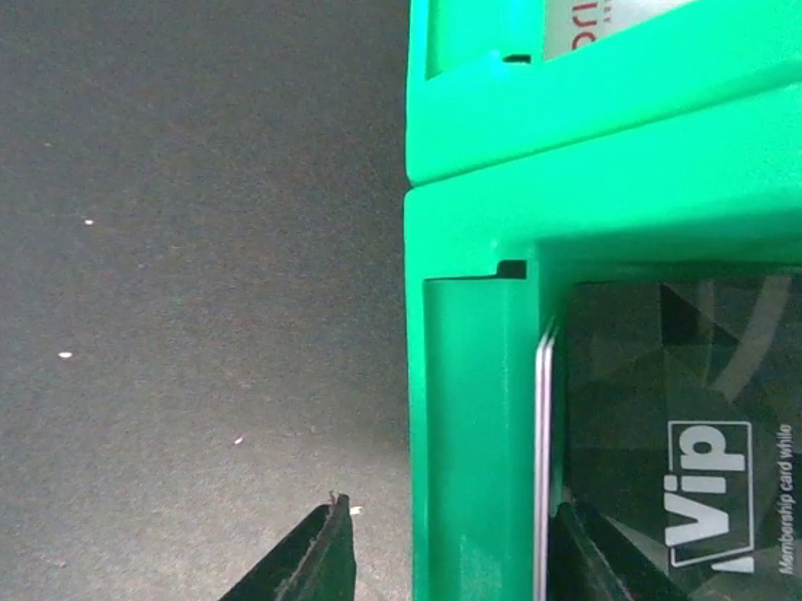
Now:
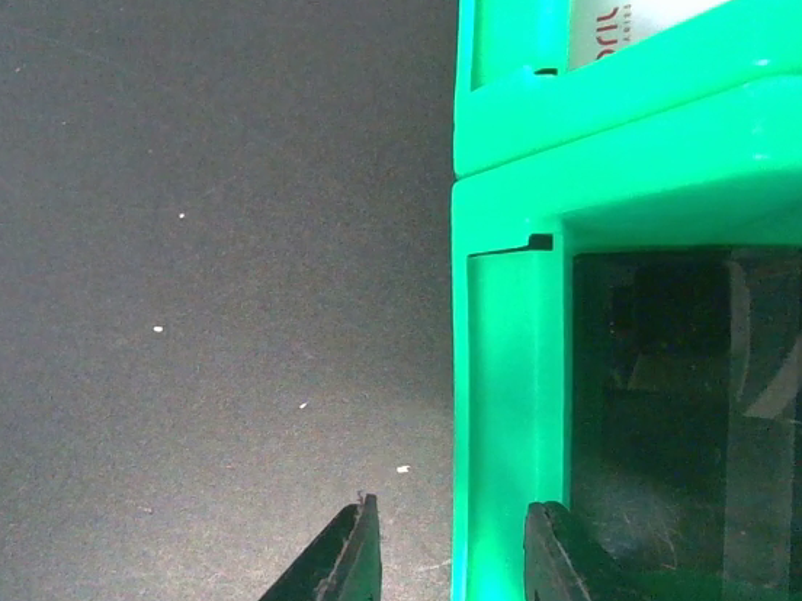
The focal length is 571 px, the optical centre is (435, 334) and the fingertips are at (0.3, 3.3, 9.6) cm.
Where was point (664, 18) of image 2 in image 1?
out of view
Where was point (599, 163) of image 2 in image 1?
[588, 178]
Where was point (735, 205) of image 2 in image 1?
[756, 232]
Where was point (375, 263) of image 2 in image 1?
[318, 277]
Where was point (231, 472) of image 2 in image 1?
[157, 517]
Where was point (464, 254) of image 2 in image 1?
[419, 278]
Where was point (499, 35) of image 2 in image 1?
[458, 14]
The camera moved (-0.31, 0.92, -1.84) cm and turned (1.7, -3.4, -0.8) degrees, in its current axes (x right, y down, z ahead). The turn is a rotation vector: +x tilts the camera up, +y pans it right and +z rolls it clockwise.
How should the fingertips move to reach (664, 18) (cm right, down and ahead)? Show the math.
Same point in image 1: out of view, so can't triangulate
Depth ≈ 11.9 cm
Right of the camera = (x - centre x) · depth / focal length = (664 - 435) · 11.9 / 571 = 4.8 cm
Down from the camera = (y - centre y) · depth / focal length = (18 - 334) · 11.9 / 571 = -6.6 cm
From the fingertips = (right, down, depth) - fingertips = (4.8, -6.6, 11.9) - (0.3, 3.3, 9.6) = (4.5, -9.9, 2.3) cm
Between the fingers? no
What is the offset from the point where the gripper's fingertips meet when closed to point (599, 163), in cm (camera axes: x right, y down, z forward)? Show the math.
Same point in image 1: (588, 178)
Lens distortion: small
Without the rotation = (588, 178) rotated by (-1.7, 3.4, 0.8) degrees = (626, 196)
Shift in y = 196 - 163 = 33 px
Pixels from centre = 196 - 334 = -138 px
Depth = (focal length · move down - pixels from centre · move ahead) / shift = (571 · 0.92 - (-138) · (-1.84)) / 33 = (525.32 - 253.92) / 33 = 271.4 / 33 = 8.2 cm
Right of the camera = (x - centre x) · depth / focal length = (599 - 435) · 8.2 / 571 = 2.4 cm
Down from the camera = (y - centre y) · depth / focal length = (163 - 334) · 8.2 / 571 = -2.5 cm
From the fingertips = (right, down, depth) - fingertips = (2.4, -2.5, 8.2) - (0.3, 3.3, 9.6) = (2.1, -5.8, -1.4) cm
Between the fingers? no
